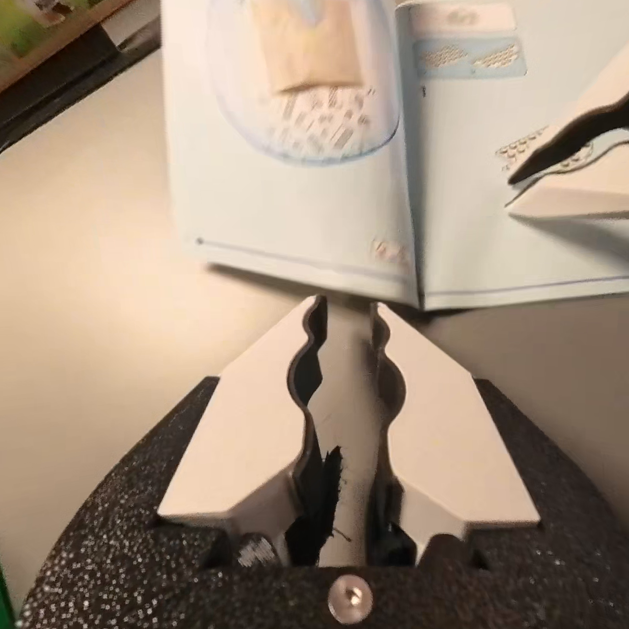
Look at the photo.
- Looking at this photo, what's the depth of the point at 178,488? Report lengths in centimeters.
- Looks like 6.8 centimeters.
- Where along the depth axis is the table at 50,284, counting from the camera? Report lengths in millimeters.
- The camera is 210 millimeters from the table at 50,284.
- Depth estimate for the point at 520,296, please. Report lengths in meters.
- That's 0.156 meters.
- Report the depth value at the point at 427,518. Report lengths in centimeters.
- Close to 6.3 centimeters.
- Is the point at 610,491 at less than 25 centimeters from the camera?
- Yes.
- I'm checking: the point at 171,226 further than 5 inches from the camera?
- Yes.
